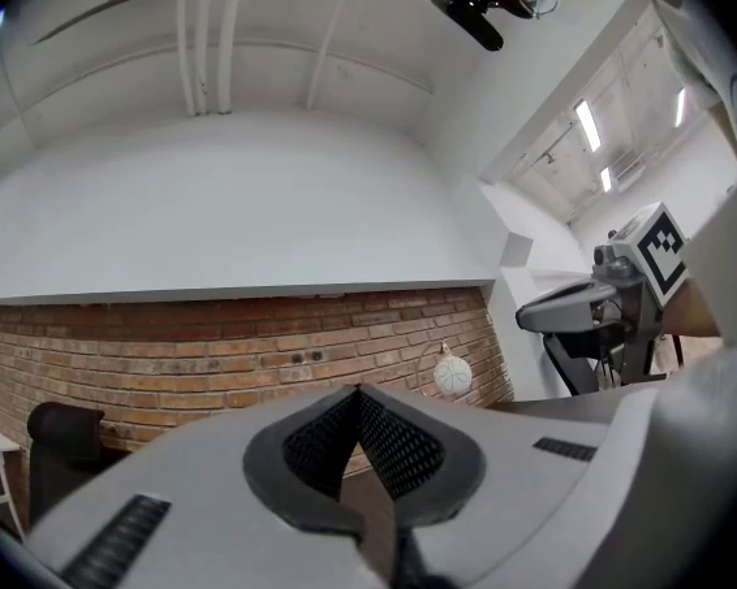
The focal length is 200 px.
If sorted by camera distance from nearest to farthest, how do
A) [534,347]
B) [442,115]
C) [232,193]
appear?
[232,193] → [534,347] → [442,115]

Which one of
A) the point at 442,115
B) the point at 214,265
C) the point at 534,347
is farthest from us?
the point at 442,115

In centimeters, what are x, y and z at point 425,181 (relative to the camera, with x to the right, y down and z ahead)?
(43.0, -83.7, 130.1)

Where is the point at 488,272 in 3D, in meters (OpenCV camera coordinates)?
(0.749, -0.131, 1.114)

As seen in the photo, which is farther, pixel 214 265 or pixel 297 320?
pixel 297 320

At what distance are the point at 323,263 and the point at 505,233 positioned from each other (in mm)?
1052

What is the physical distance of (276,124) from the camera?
97.9cm

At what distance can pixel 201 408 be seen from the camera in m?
0.467

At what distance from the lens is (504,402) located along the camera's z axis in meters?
0.849

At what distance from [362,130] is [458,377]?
184.5 cm

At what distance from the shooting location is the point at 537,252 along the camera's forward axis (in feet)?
5.639

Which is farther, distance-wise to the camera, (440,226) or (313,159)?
(440,226)

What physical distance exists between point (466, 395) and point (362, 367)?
22.28 inches

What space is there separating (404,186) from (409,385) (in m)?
1.142

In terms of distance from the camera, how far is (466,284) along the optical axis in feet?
3.413

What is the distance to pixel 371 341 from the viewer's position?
0.804 m

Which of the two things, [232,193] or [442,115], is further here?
[442,115]

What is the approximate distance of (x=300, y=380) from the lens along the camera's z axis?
0.640 m

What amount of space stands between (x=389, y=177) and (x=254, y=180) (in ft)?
2.658

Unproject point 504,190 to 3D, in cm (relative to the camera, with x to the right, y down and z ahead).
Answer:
(180.4, -133.9, 209.9)

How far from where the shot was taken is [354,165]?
3.449ft

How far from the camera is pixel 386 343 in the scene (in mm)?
823

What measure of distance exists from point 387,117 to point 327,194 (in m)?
1.441
